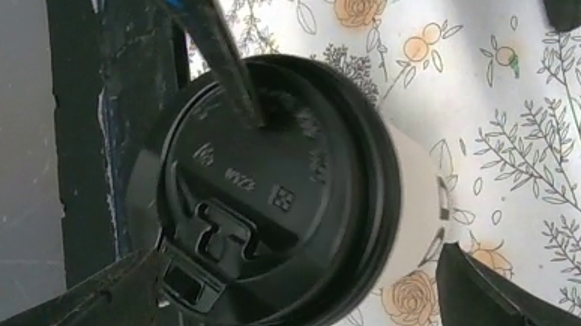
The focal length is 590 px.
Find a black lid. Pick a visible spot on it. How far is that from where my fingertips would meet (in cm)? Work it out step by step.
Where the fingertips would meet: at (298, 262), depth ~ 14.9 cm
Black lid: at (278, 217), depth ~ 16.5 cm
Ahead = object depth - fingertip depth = 16.5 - 14.9 = 1.6 cm
Right of the fingertips ~ -0.6 cm
Down from the fingertips ~ -1.1 cm
Total distance = sqrt(ahead**2 + right**2 + down**2) = sqrt(1.6**2 + (-0.6)**2 + (-1.1)**2) = 2.0 cm
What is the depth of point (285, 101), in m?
0.17
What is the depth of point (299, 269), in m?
0.16
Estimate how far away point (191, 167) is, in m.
0.18
